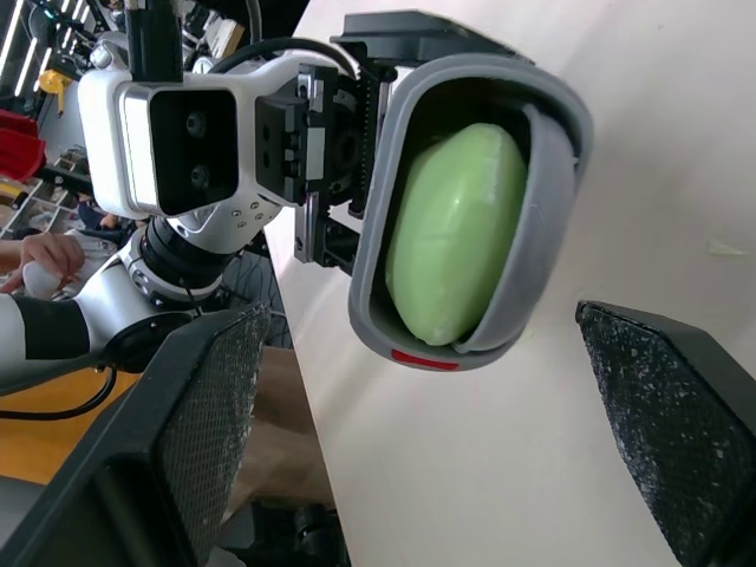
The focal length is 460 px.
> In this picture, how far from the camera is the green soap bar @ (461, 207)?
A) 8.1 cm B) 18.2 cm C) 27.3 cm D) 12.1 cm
A
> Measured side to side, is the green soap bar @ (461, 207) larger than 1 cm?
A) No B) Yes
B
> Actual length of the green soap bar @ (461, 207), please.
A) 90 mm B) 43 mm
B
